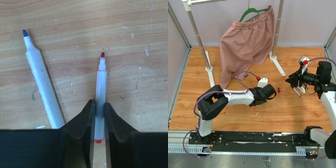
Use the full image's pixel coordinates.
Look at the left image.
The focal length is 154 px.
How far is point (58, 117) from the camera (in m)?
0.15
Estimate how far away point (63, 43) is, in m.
0.14
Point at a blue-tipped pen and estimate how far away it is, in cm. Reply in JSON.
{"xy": [41, 87], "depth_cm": 14.0}
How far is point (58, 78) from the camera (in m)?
0.15
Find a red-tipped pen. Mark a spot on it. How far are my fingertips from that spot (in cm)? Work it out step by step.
Where the fingertips would meet: pixel (99, 105), depth ≈ 14.9 cm
Red-tipped pen: pixel (100, 81), depth ≈ 14.2 cm
Ahead = object depth - fingertip depth = 14.2 - 14.9 = -0.7 cm
Right of the fingertips ≈ 0.1 cm
Down from the fingertips ≈ -2.3 cm
Straight-line distance = √(ahead² + right² + down²) = √((-0.7)² + 0.1² + (-2.3)²) = 2.4 cm
